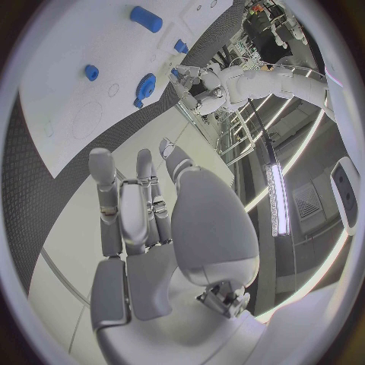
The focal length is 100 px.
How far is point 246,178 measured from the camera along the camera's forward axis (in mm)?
2295

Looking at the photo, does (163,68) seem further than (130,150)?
No

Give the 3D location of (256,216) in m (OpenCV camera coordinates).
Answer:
(1.676, 0.593, 1.801)

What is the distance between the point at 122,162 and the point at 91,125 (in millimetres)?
754

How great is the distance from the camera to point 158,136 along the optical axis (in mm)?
989

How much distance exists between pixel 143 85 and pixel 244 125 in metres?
1.289

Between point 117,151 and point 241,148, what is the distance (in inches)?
116.72

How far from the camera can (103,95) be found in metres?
0.122

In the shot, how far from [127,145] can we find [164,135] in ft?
1.257

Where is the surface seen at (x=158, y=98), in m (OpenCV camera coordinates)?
(-0.082, -0.268, 0.354)

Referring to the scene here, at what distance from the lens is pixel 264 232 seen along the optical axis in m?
1.509

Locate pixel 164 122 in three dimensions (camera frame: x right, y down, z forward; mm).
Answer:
(-156, -511, 1027)

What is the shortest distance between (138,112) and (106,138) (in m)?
0.128

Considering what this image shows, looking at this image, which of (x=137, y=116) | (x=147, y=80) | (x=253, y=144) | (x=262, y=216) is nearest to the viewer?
(x=147, y=80)

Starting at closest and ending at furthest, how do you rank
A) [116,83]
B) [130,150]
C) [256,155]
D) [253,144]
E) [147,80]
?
[116,83], [147,80], [130,150], [253,144], [256,155]

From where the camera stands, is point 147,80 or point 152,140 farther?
point 152,140

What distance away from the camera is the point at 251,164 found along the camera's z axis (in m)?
2.294

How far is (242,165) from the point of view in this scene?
2563mm

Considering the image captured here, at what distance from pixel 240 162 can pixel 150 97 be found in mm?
2966

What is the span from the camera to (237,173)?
7.629 ft

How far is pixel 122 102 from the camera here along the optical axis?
185 mm

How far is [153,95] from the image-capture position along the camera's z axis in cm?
29.4

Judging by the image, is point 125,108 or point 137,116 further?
point 137,116
